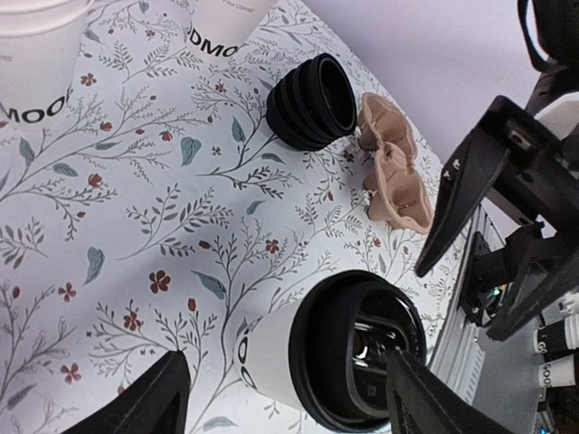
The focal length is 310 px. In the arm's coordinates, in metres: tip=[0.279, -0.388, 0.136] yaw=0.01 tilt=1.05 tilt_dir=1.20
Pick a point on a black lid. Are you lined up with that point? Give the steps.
Black lid: at (355, 316)
Where the gripper would land if lowered straight down: (186, 360)
Error right in the picture ≈ 0.039 m
Error up in the picture ≈ 0.021 m
Picture right, in the arm's axes = (cos(yaw), sin(yaw)) = (cos(0.01), sin(0.01)) = (1.000, 0.010)
Picture up, in the arm's axes = (-sin(yaw), cos(yaw)) = (-0.010, 1.000)
Move = error right × picture right + error up × picture up = 0.039 × (1.000, 0.010) + 0.021 × (-0.010, 1.000) = (0.039, 0.021) m
Goal = tip + move = (0.279, -0.388) + (0.039, 0.021) = (0.318, -0.367) m
Length of the move = √(0.039² + 0.021²) = 0.044 m
Lined up (within 0.02 m)? 0.044 ≥ 0.02, so no
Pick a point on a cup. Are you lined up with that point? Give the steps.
Cup: at (223, 23)
Where the gripper would land if lowered straight down: (186, 360)
Error right in the picture ≈ -0.032 m (measured in the arm's xy plane; from this camera angle, the point appears right of the landing spot)
Error up in the picture ≈ 0.298 m
Picture right, in the arm's axes = (cos(yaw), sin(yaw)) = (cos(0.01), sin(0.01)) = (1.000, 0.010)
Picture up, in the arm's axes = (-sin(yaw), cos(yaw)) = (-0.010, 1.000)
Move = error right × picture right + error up × picture up = -0.032 × (1.000, 0.010) + 0.298 × (-0.010, 1.000) = (-0.035, 0.298) m
Goal = tip + move = (0.279, -0.388) + (-0.035, 0.298) = (0.244, -0.090) m
Length of the move = √((-0.035)² + 0.298²) = 0.300 m
Lined up (within 0.02 m)? 0.300 ≥ 0.02, so no
